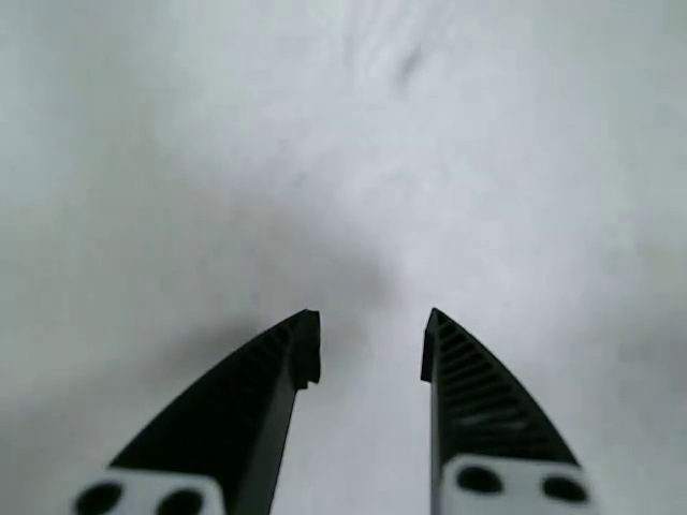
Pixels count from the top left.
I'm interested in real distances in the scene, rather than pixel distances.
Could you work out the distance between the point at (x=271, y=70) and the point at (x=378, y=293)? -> Roughly 7.5 cm.
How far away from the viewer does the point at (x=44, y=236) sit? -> Roughly 14.0 cm.
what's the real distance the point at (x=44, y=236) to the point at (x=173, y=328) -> Roughly 4.6 cm.
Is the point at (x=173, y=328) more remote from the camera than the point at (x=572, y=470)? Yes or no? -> Yes.
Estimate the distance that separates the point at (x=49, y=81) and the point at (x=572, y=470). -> Roughly 16.5 cm.
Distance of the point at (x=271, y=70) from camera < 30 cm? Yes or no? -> Yes.
